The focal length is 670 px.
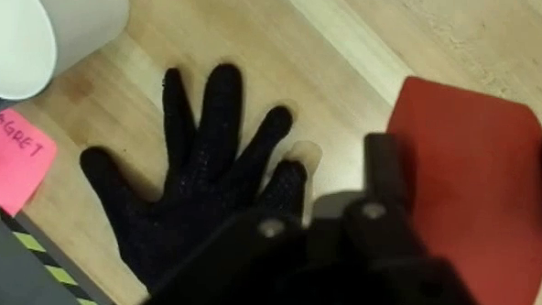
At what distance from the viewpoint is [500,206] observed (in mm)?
151

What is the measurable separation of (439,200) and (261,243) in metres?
0.05

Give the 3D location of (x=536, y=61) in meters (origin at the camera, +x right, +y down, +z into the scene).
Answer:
(0.151, -0.051, 0.365)

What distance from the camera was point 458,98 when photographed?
0.551 feet

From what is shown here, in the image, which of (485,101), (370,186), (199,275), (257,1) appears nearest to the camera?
(199,275)

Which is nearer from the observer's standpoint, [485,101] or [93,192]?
[485,101]

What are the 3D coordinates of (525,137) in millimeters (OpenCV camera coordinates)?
(63, -3, 160)

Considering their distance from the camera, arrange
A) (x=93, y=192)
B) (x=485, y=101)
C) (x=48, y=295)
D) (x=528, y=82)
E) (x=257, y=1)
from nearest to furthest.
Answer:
(x=485, y=101) → (x=528, y=82) → (x=257, y=1) → (x=93, y=192) → (x=48, y=295)

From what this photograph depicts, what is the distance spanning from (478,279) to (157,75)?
36.4cm

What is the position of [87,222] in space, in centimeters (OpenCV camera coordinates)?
(-14.6, 5.5, 57.0)

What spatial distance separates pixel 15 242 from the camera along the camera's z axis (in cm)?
233.4

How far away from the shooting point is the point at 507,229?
0.15 metres

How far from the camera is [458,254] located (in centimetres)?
15.0

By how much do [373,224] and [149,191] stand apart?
1.385 feet

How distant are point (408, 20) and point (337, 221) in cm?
28.4

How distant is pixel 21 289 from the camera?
2409mm

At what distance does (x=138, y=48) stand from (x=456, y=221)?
1.200 feet

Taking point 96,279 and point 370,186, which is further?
point 96,279

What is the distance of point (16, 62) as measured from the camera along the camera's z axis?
41.1 centimetres

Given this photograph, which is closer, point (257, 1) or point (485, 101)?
point (485, 101)

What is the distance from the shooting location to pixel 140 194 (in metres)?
0.53

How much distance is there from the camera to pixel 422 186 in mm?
152

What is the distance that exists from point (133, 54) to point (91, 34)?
0.05 meters
